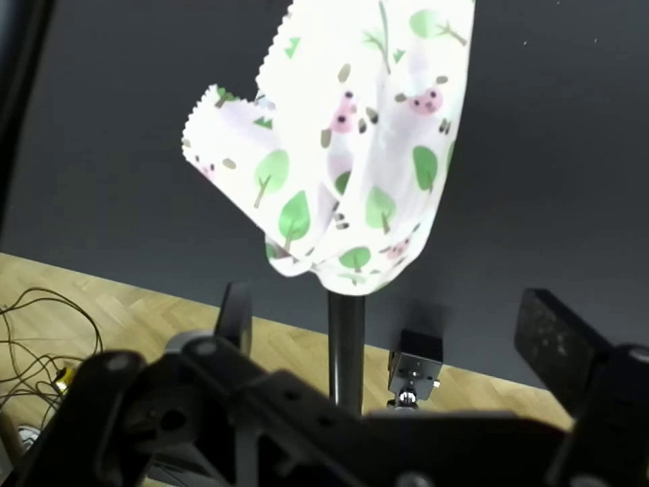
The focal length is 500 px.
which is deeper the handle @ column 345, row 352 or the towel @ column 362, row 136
The handle
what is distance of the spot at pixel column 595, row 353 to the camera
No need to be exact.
Approximately 128 millimeters
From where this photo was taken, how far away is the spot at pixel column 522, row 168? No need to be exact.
Approximately 430 millimeters
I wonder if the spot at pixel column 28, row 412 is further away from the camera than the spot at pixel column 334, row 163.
Yes
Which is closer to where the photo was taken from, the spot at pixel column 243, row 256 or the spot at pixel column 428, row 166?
The spot at pixel column 428, row 166
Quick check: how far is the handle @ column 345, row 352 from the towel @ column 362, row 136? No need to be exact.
Approximately 149 millimeters
